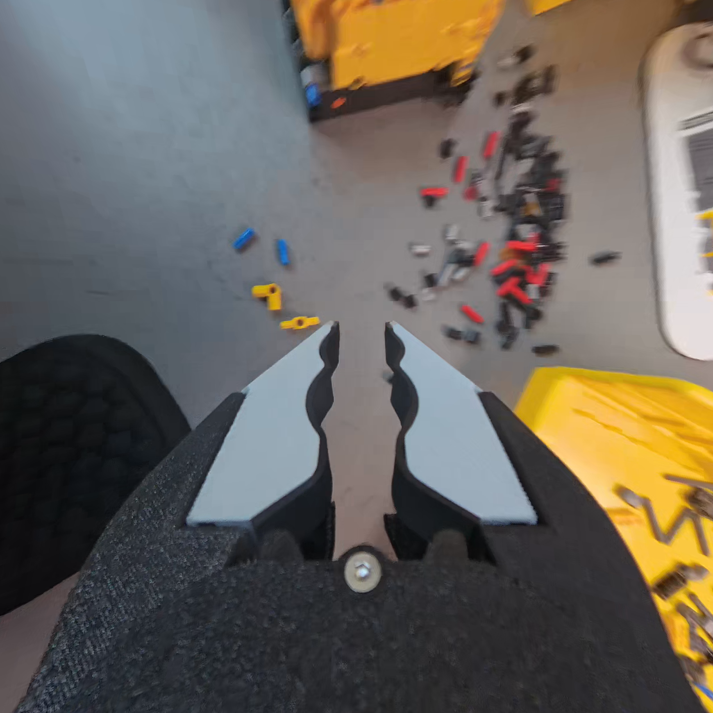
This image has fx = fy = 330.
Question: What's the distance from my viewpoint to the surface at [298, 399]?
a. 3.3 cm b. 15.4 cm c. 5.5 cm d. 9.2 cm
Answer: d.

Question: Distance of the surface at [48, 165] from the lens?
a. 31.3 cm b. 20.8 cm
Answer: b.

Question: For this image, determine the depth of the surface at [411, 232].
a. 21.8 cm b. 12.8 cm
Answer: a.

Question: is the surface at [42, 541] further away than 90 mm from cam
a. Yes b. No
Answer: a.

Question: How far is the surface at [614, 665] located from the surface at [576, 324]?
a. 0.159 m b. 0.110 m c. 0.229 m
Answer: c.

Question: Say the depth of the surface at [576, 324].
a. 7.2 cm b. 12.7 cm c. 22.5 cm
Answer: c.

